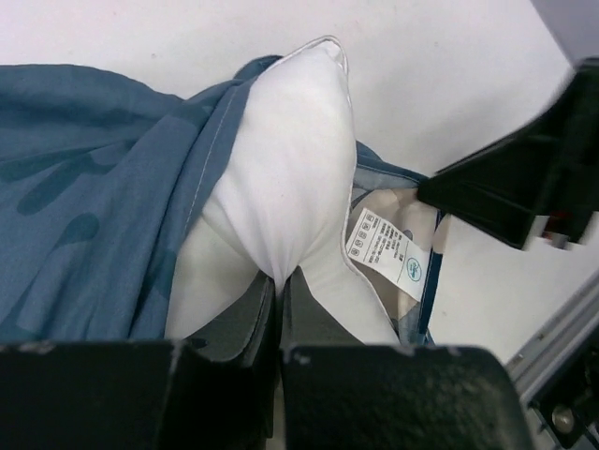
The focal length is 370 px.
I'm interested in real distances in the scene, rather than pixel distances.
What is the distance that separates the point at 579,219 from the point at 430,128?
0.253 m

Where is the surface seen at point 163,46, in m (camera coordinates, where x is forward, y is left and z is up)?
(0.359, 0.132, 0.180)

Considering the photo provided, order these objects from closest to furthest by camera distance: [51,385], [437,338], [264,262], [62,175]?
[51,385]
[264,262]
[62,175]
[437,338]

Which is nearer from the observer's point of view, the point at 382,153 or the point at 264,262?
the point at 264,262

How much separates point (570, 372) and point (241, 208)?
47.1 centimetres

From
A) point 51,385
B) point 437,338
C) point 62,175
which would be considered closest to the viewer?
point 51,385

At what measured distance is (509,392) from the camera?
0.031 m

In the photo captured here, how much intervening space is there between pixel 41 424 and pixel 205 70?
0.387 m

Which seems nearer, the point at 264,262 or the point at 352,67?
the point at 264,262

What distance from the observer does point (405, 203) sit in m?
0.260

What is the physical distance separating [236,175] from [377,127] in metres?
0.302

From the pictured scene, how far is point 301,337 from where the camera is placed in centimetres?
7.8

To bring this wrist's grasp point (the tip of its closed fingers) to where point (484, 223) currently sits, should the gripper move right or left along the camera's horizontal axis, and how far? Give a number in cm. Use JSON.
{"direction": "right", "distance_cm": 12.6}

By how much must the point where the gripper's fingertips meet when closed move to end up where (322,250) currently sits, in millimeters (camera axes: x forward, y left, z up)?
(10, -16, 8)

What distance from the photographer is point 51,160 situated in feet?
0.767

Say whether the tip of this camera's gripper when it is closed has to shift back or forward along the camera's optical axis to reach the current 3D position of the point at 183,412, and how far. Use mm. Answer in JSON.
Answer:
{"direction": "back", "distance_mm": 113}

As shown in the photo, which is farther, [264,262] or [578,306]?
[578,306]

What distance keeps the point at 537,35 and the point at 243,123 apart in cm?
53.5

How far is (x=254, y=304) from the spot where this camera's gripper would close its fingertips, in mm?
49

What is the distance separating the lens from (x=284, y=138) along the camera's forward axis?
5.99 inches

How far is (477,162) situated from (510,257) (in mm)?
264

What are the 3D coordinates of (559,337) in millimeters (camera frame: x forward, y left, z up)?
(429, -308, -128)

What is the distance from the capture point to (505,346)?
420 mm

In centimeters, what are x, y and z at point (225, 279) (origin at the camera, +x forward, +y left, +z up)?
(14.9, 2.9, -2.0)

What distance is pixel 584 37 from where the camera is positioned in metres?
0.524

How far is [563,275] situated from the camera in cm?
45.4

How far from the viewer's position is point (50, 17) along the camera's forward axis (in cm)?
33.5
